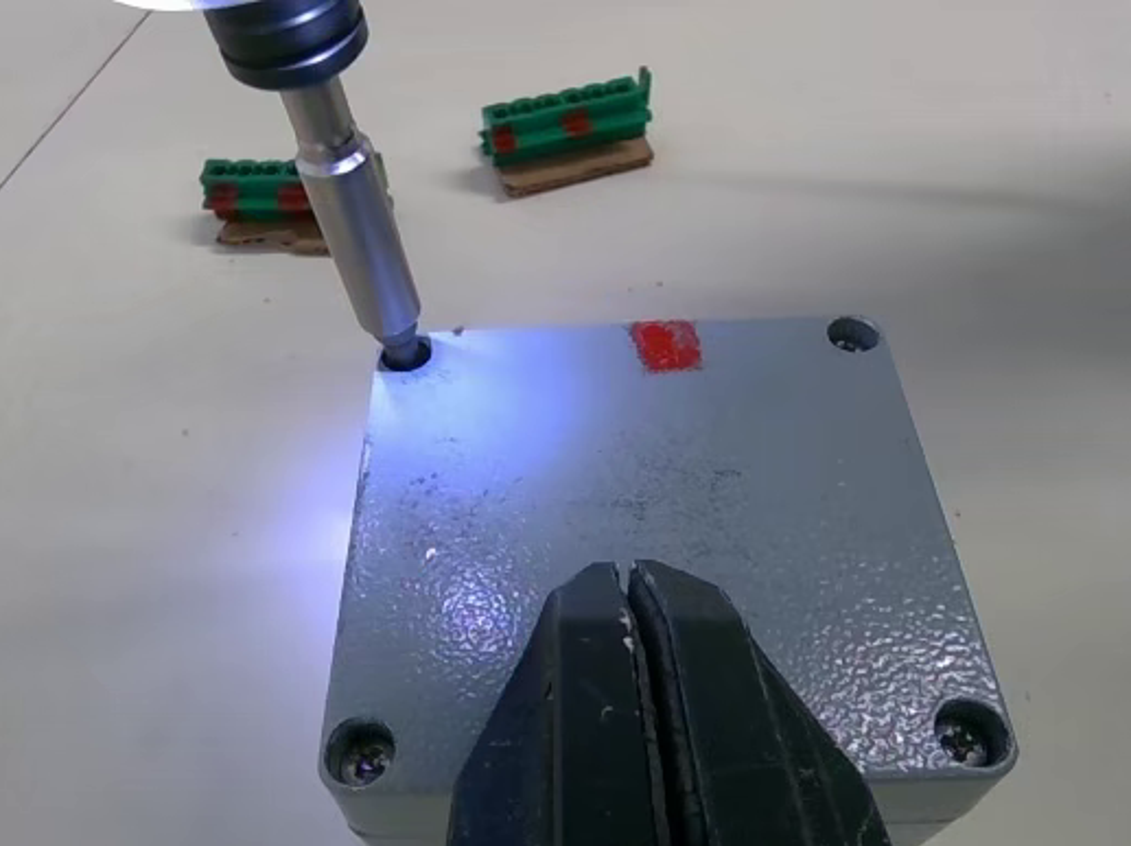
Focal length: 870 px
Report the longest visible dimension of the small green terminal block near 576,119. I need it in inches.
Answer:
1.8
